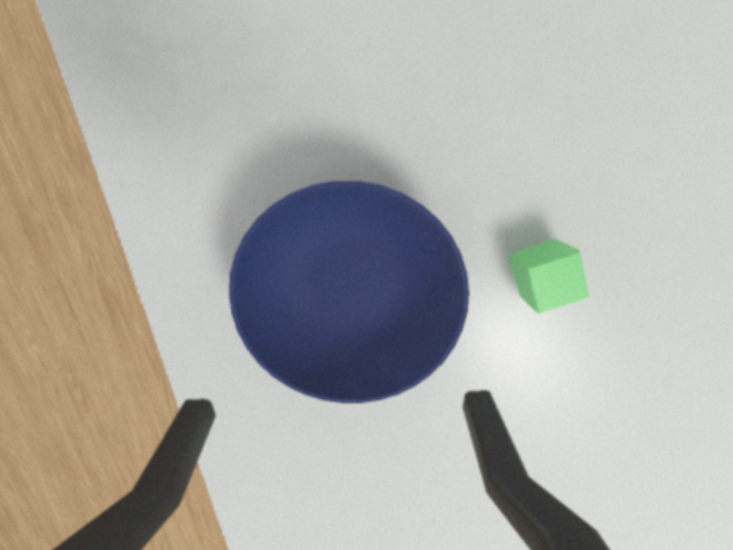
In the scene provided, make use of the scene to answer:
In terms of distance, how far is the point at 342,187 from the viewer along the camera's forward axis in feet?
0.663

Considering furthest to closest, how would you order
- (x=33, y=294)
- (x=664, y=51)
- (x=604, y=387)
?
(x=33, y=294) → (x=604, y=387) → (x=664, y=51)

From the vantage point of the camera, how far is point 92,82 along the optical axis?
0.220 metres

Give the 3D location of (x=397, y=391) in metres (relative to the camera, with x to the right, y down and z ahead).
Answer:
(0.020, 0.075, 0.237)

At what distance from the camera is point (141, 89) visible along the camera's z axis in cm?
22.1

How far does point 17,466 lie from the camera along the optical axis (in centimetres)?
120.5

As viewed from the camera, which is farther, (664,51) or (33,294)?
(33,294)

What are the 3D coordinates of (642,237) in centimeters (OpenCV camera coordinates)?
(18.9, -2.6, 24.3)

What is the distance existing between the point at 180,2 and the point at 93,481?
4.985ft

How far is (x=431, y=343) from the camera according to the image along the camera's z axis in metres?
0.242

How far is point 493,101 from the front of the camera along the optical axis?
0.218 metres

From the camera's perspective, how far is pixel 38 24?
2.642ft

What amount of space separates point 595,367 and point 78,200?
1.135 metres

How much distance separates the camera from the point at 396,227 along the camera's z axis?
234mm

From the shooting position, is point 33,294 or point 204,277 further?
point 33,294

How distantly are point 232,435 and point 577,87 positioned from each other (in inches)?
13.80

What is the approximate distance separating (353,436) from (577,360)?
186 millimetres
